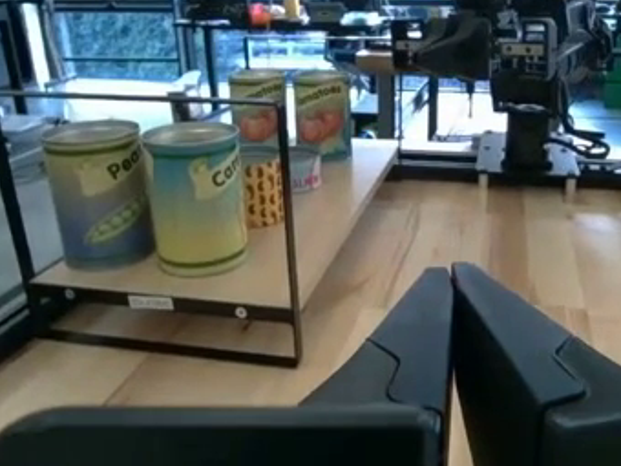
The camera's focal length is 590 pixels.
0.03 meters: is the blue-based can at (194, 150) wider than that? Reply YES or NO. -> YES.
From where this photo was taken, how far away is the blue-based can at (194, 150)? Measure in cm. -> 40.0 centimeters.
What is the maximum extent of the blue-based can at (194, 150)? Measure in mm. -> 109 millimeters.
